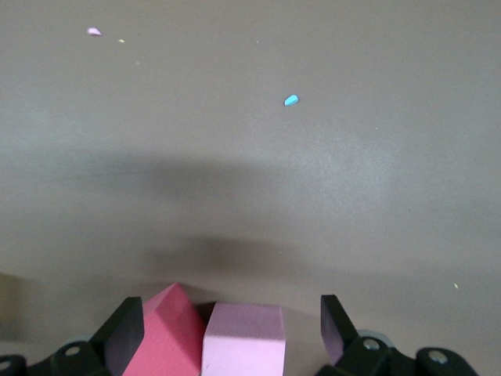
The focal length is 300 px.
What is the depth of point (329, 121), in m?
0.27
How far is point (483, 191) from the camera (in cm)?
27.0
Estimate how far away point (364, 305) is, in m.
0.28
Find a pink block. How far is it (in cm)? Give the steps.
Location: (243, 338)
Opposite edges: (204, 338), (285, 342)
Size in the image = sqrt((285 - 204)^2 + (342 - 338)^2) = 81 px
Real size ≈ 6.0 cm
Depth = focal length * real size / size in the image = 300 * 6.0 / 81 = 22.2 cm
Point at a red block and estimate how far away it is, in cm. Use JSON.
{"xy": [166, 333], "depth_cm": 22.5}
